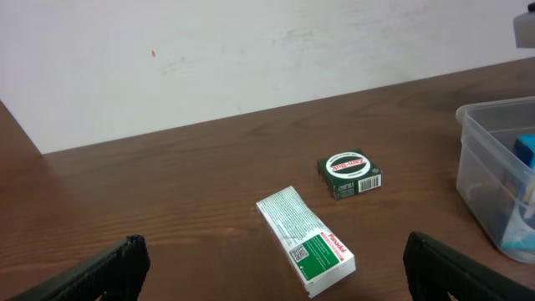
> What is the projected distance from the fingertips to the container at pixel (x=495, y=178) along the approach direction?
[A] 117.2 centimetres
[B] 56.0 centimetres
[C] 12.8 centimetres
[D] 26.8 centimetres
[C]
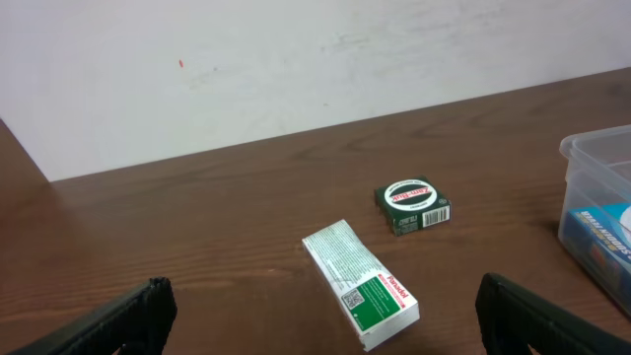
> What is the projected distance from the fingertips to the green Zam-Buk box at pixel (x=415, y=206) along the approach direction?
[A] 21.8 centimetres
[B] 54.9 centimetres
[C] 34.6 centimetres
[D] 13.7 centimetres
[A]
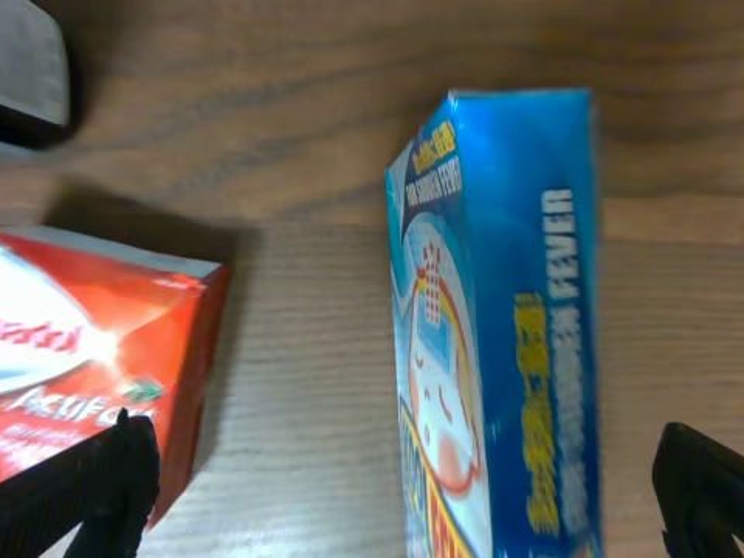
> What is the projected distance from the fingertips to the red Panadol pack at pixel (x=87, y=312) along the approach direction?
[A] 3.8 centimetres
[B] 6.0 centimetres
[B]
